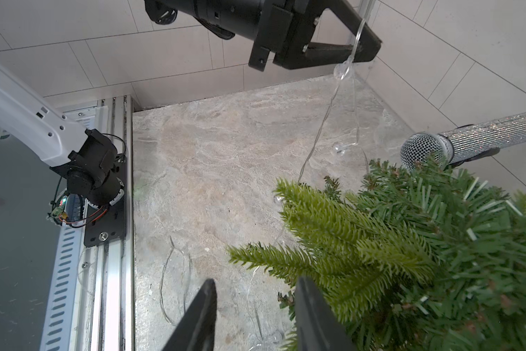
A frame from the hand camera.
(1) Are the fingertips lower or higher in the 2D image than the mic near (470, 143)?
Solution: lower
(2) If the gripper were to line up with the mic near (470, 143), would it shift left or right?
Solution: right
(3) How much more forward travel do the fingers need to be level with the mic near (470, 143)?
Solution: 202 mm
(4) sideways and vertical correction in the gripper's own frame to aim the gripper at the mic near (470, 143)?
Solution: right by 261 mm, down by 29 mm
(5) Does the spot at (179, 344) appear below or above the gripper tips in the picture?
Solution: below
